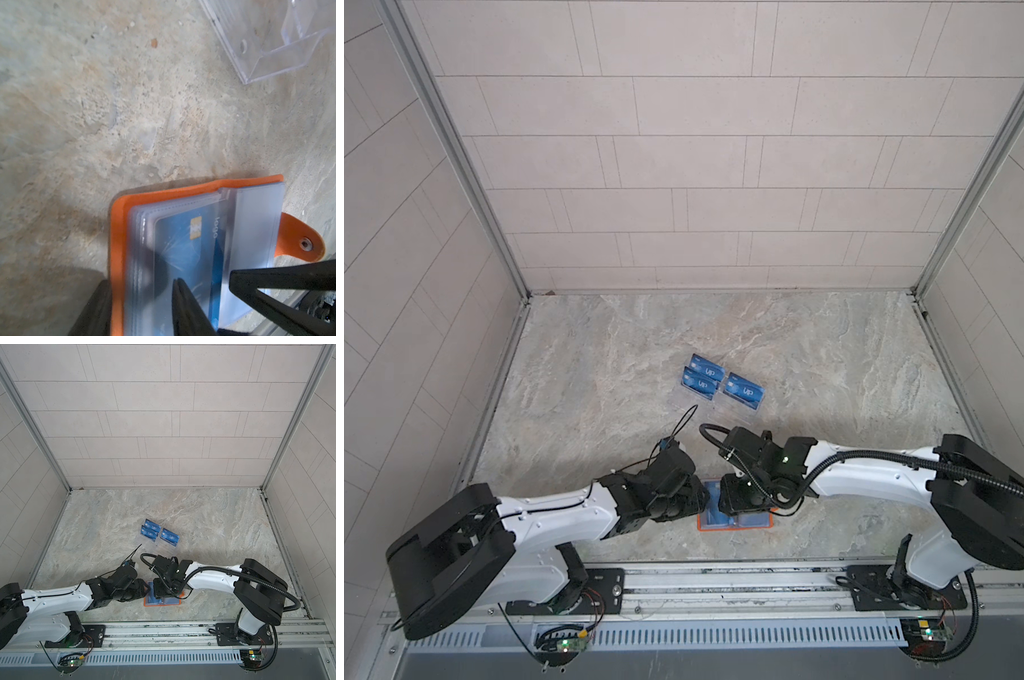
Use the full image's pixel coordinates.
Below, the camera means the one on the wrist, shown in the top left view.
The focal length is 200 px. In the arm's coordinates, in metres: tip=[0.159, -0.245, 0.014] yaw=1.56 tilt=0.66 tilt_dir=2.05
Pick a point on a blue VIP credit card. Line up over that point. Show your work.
Blue VIP credit card: pixel (185, 247)
Where the gripper would land: (133, 284)
Offset right in the image ≈ 0.032 m
Offset up in the image ≈ 0.008 m
Image right, in the arm's axes = (cos(yaw), sin(yaw)) = (cos(1.56), sin(1.56)) = (0.011, 1.000)
Image up, in the arm's axes = (-sin(yaw), cos(yaw)) = (-1.000, 0.011)
Move = offset right × image right + offset up × image up = 0.032 × (0.011, 1.000) + 0.008 × (-1.000, 0.011) = (-0.008, 0.032) m
Target = tip + move = (0.159, -0.245) + (-0.008, 0.032) = (0.151, -0.213) m
Length of the move = √((-0.008)² + 0.032²) = 0.033 m
Already lined up (within 0.02 m)? 0.033 ≥ 0.02, so no
